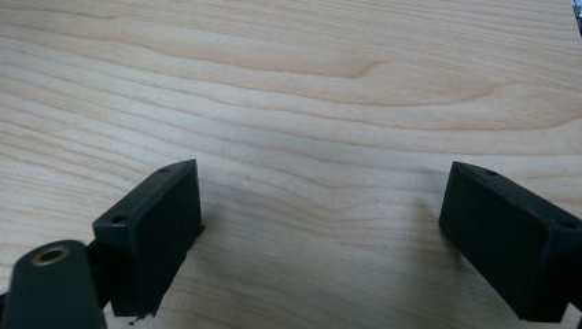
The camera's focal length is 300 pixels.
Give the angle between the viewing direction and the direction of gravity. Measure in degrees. 28°
